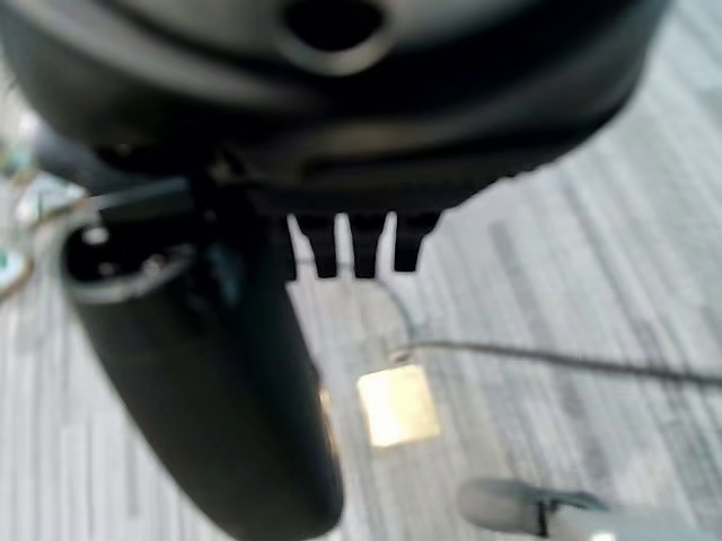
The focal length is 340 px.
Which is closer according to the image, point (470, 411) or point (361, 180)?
point (361, 180)

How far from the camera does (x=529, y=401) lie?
0.632 m

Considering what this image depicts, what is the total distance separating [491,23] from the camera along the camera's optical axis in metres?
0.038

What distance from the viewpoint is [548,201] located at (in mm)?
743

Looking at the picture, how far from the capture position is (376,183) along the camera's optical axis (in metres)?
0.066

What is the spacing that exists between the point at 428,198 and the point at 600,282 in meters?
0.761

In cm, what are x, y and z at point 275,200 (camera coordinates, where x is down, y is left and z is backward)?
(-1.6, 1.6, -6.6)

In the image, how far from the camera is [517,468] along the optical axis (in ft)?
1.983

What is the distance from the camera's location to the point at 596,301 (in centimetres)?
66.6

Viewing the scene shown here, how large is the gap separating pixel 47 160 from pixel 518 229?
79.1cm

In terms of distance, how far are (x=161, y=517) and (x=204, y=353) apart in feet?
2.876

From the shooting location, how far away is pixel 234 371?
64 mm

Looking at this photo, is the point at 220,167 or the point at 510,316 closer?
the point at 220,167

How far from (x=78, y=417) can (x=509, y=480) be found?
96.4 centimetres

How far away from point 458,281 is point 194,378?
703 millimetres

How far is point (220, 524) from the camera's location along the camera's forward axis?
3.66 inches

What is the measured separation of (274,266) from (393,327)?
66.5 centimetres

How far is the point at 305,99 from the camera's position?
1.85 inches

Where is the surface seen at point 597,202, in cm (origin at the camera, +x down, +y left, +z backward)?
(-17.0, -50.6, -72.7)

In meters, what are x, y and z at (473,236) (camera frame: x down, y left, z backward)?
(-0.101, -0.248, -0.748)
